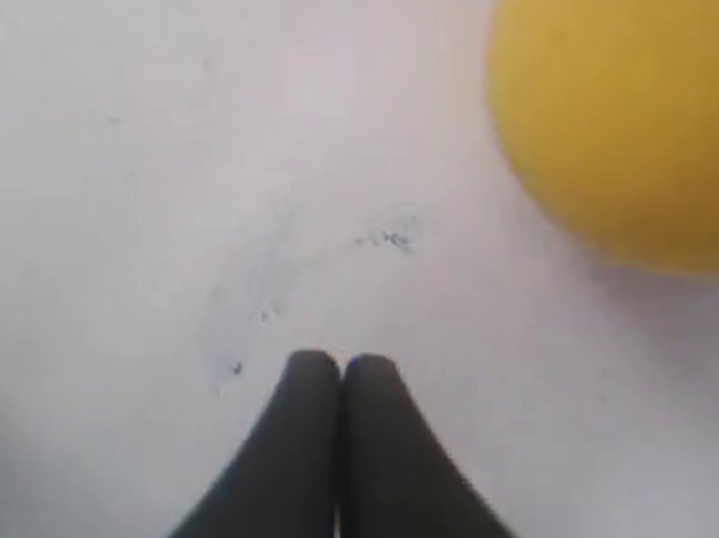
What is the distance between the camera and pixel (370, 112)? [inches]
6.3
What is the depth value of pixel (196, 139)? [inches]
6.0
How far are pixel (184, 182) and pixel (308, 381) from each other? [inches]
2.1
How far into the scene is pixel (110, 247), counting from the camera? [inches]
6.0
is pixel (570, 453) more distant from the lens than pixel (308, 381)
yes
